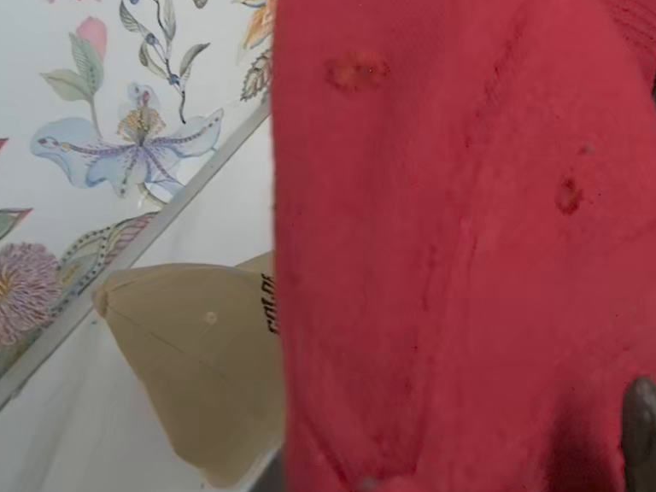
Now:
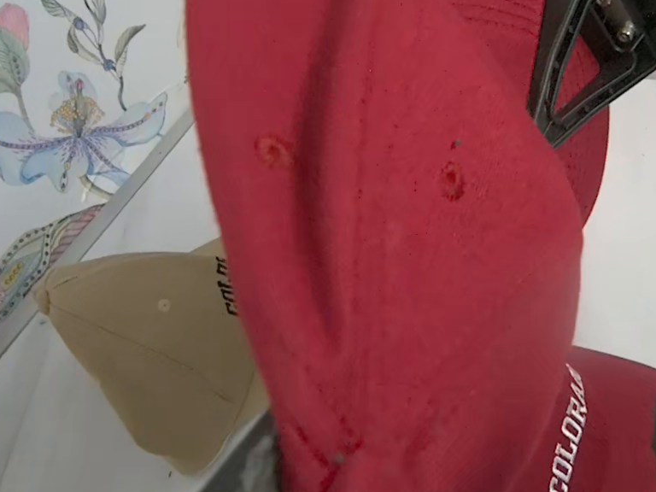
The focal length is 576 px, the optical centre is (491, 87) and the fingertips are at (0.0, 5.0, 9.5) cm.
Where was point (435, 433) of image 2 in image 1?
[503, 478]
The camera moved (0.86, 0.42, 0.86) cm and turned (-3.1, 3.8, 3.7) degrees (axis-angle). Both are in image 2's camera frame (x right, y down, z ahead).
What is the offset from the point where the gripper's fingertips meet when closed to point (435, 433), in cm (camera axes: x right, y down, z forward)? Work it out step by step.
In image 1: (503, 478)
Lens distortion: small
With the camera's turn undone = (503, 478) rotated by (3.1, -3.8, -3.7) degrees = (488, 434)
Disparity in x = 488 - 435 = 53 px
Pixels from centre = 488 - 491 = -3 px
Depth = (focal length · move right - pixels from centre · move ahead) / disparity = (576 · 0.86 - (-3) · 0.86) / 53 = (495.36 - (-2.58)) / 53 = 497.94 / 53 = 9.4 cm
Right of the camera ≈ -0.9 cm
Down from the camera ≈ 5.3 cm
Offset = (right, down, depth) - fingertips = (-0.9, 5.3, 9.4) - (0.0, 5.0, 9.5) = (-0.9, 0.3, -0.1) cm
Between the fingers? yes
